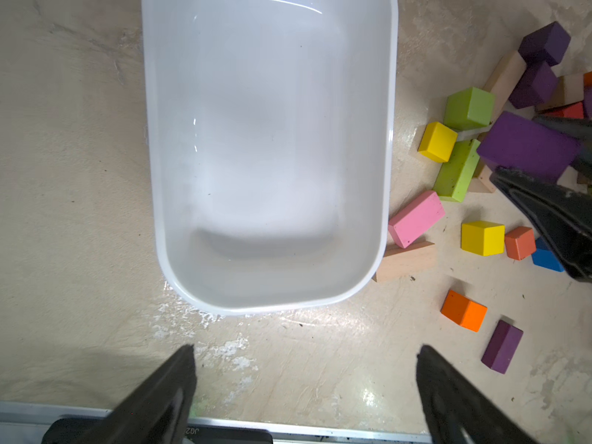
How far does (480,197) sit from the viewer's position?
0.283 m

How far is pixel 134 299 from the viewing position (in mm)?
222

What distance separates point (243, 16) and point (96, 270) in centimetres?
22.9

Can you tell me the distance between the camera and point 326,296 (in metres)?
0.190

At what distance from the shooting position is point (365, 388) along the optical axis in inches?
11.30

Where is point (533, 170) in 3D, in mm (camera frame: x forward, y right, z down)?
(135, 137, -28)

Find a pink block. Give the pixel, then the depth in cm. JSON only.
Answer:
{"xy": [415, 218], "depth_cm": 25.2}

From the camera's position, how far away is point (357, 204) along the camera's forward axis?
0.223 metres

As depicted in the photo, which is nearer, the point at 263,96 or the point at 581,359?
the point at 263,96

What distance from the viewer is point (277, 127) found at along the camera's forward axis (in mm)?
222

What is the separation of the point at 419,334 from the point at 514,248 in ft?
0.506

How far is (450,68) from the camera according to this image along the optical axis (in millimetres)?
249

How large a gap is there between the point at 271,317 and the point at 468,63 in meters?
0.324

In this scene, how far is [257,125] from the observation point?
0.218 meters

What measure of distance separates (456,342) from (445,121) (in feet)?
0.828

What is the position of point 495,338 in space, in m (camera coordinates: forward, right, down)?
(0.314, 0.260, 0.142)

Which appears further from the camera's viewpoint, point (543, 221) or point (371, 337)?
point (371, 337)

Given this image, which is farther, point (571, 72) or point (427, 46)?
point (571, 72)
